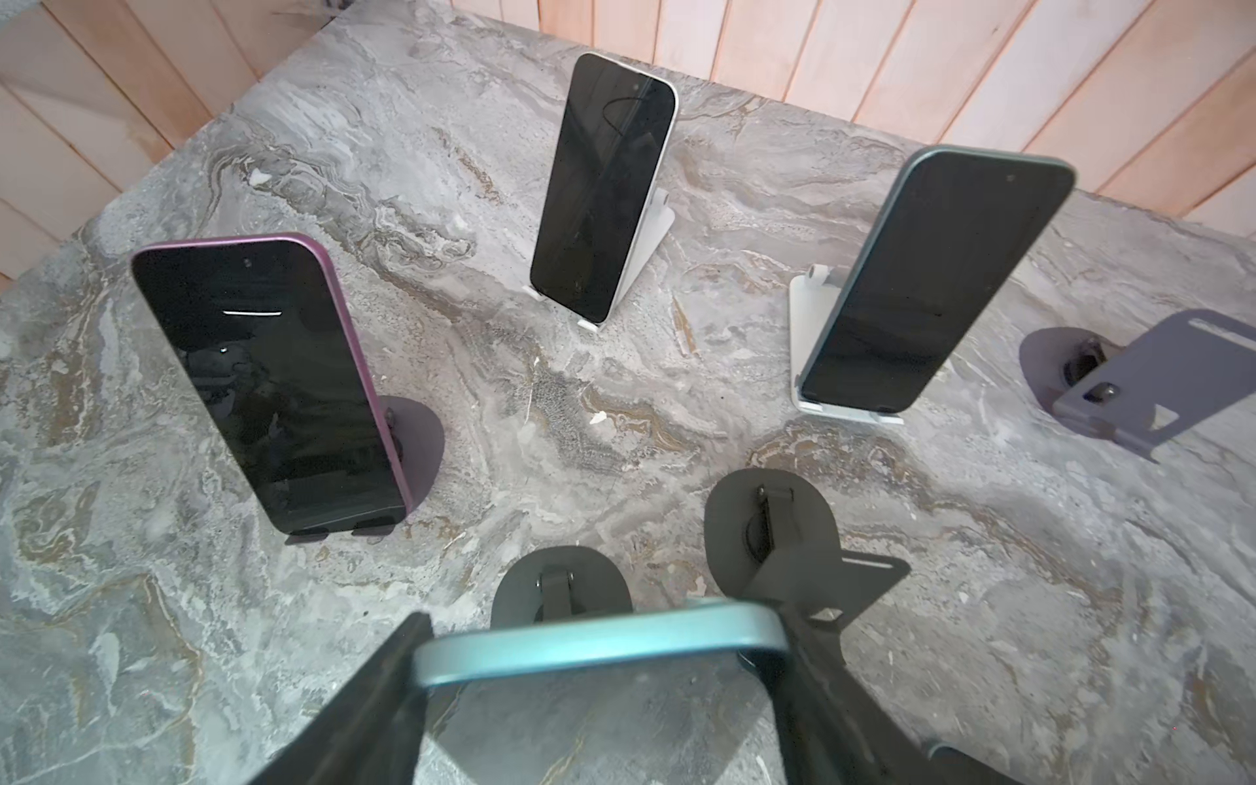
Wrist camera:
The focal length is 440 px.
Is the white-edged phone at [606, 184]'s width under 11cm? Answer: Yes
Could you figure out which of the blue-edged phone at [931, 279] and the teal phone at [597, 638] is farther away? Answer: blue-edged phone
